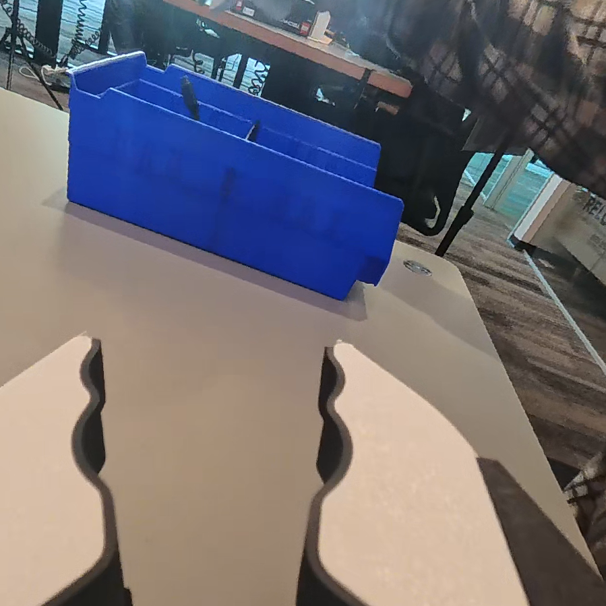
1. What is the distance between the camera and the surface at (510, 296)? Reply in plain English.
Roughly 3.344 metres from the viewpoint.
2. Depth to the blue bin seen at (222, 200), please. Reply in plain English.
It's roughly 0.466 metres from the lens.
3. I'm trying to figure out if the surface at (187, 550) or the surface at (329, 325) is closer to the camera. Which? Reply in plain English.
The surface at (187, 550), by the look of it.
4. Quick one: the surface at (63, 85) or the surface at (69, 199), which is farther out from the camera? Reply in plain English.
The surface at (63, 85).
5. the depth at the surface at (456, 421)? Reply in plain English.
Approximately 0.408 metres.
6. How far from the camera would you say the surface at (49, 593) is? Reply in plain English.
0.058 metres or so.
